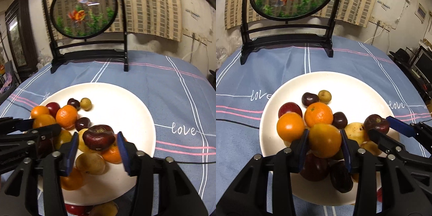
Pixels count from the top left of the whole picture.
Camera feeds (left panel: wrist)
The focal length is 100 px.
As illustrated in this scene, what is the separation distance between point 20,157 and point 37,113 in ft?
0.375

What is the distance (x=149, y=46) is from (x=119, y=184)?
1083mm

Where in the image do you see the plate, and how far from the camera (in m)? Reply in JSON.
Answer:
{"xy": [124, 103], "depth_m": 0.215}

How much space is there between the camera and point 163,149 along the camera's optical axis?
0.514 ft

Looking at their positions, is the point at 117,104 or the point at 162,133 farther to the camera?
the point at 117,104

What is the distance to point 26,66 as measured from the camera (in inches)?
42.51

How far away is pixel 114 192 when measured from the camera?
0.097m

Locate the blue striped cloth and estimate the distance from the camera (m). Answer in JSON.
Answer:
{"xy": [174, 93], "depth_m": 0.251}

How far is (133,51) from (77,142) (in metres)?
0.565

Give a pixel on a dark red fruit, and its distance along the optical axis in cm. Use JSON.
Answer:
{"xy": [99, 137], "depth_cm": 11.8}

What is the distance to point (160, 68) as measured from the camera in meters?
0.351

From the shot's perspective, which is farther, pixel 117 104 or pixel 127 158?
pixel 117 104

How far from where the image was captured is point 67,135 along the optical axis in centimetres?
14.8

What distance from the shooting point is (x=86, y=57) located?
1.373 feet

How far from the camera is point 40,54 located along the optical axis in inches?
44.84

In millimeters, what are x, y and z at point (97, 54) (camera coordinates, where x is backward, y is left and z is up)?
(-404, 44, 235)

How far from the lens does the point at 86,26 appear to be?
315mm

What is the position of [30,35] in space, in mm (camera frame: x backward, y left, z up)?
(-843, 1050, 1040)

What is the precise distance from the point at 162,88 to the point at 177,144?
0.560 ft

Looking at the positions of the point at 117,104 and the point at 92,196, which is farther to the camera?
the point at 117,104
